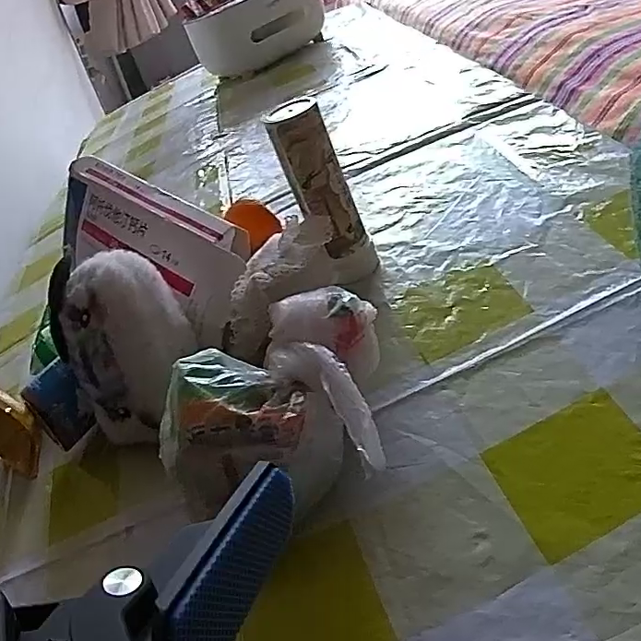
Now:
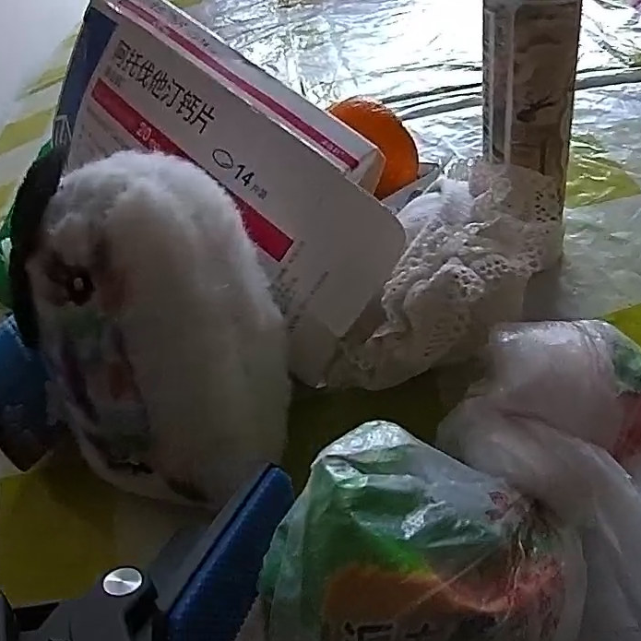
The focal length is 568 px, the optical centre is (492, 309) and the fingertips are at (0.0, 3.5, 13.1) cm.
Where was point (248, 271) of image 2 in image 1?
[166, 299]
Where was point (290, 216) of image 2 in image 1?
[191, 271]
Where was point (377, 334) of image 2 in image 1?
[233, 321]
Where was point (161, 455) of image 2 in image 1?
[132, 399]
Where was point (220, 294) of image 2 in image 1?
[150, 310]
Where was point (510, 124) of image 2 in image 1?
[302, 192]
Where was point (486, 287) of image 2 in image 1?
[273, 280]
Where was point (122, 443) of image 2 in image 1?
[113, 397]
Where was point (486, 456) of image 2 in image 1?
[271, 364]
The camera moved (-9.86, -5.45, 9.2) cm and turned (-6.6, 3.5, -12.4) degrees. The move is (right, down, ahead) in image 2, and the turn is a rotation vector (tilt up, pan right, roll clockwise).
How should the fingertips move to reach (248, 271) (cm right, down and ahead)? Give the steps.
Match in image 1: (166, 299)
Lens distortion: too large to triangulate
Estimated depth: about 12.2 cm
Right of the camera: about -5.6 cm
Down from the camera: about -0.9 cm
From the fingertips = (right, down, depth) - fingertips = (-5.6, -0.9, 12.2) - (0.0, 3.5, 13.1) = (-5.6, -4.4, -0.9) cm
Is that point where the fingertips would close? no
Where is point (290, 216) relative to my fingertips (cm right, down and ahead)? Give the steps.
Match in image 1: (191, 271)
Lens distortion: too large to triangulate
Estimated depth: about 14.5 cm
Right of the camera: about -5.4 cm
Down from the camera: about -2.5 cm
From the fingertips = (right, down, depth) - fingertips = (-5.4, -2.5, 14.5) - (0.0, 3.5, 13.1) = (-5.4, -6.0, 1.4) cm
Is that point where the fingertips would close? no
